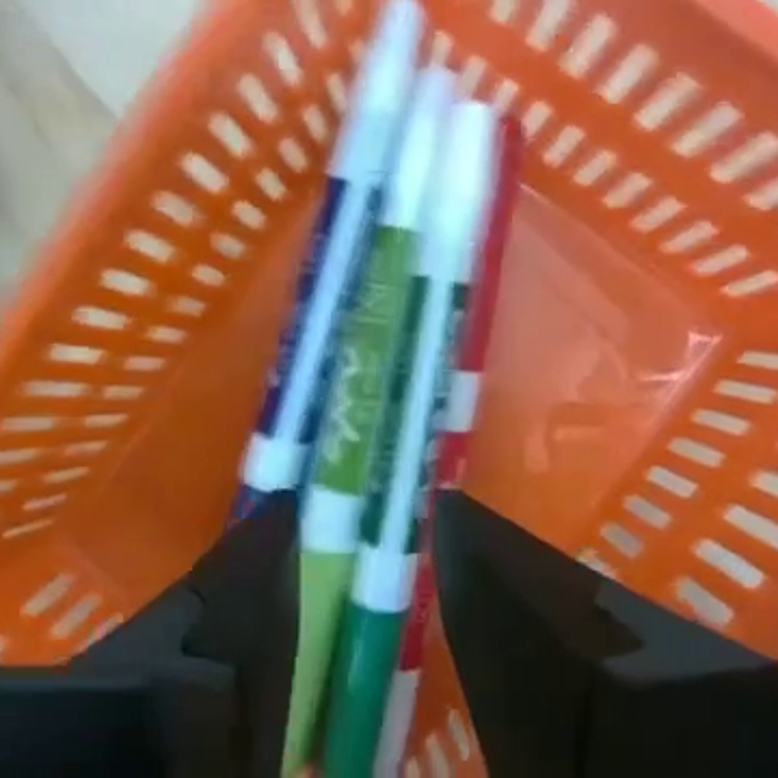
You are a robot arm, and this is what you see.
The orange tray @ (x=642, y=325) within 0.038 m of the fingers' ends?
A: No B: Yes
A: No
